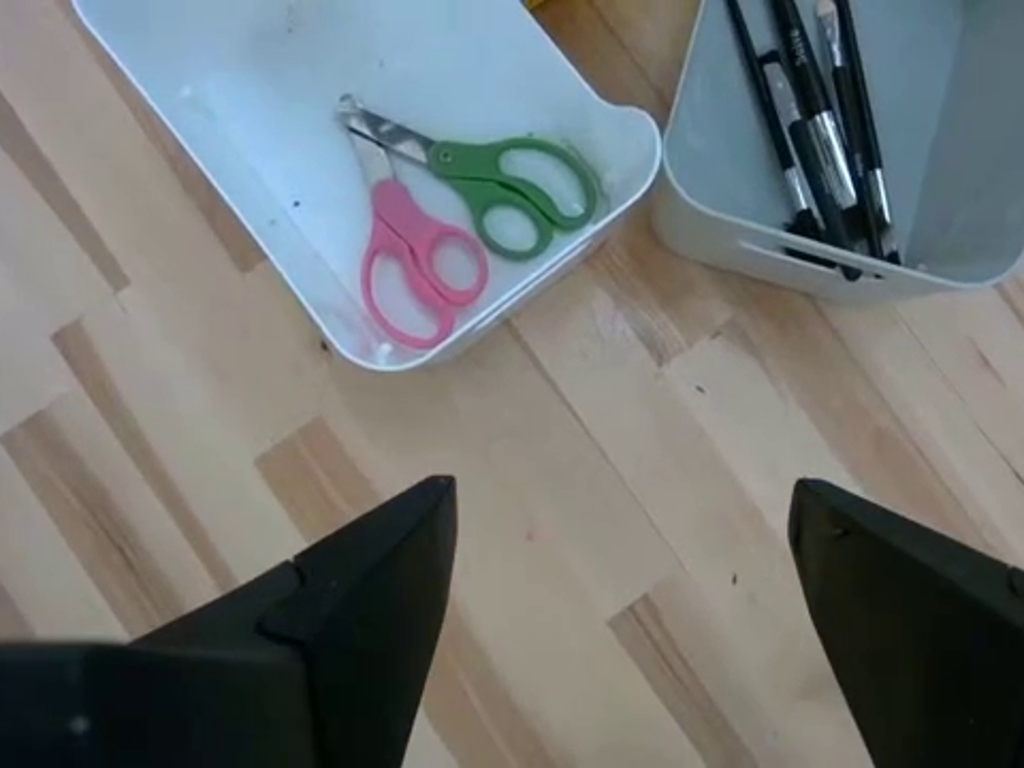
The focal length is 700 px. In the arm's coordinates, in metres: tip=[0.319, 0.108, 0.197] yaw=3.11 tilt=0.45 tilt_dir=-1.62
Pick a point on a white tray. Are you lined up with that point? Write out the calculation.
White tray: pixel (242, 67)
Going straight down, the gripper lands at: (580, 471)
Offset right in the picture ≈ -0.159 m
Offset up in the picture ≈ 0.186 m
Picture right, in the arm's axes = (cos(yaw), sin(yaw)) = (cos(3.11), sin(3.11)) = (-1.000, 0.032)
Picture up, in the arm's axes = (-sin(yaw), cos(yaw)) = (-0.032, -1.000)
Move = offset right × picture right + offset up × picture up = -0.159 × (-1.000, 0.032) + 0.186 × (-0.032, -1.000) = (0.153, -0.191) m
New position = tip + move = (0.319, 0.108) + (0.153, -0.191) = (0.472, -0.083) m
Distance to move = √(0.153² + (-0.191)²) = 0.245 m
Lined up (within 0.02 m)? 0.245 ≥ 0.02, so no
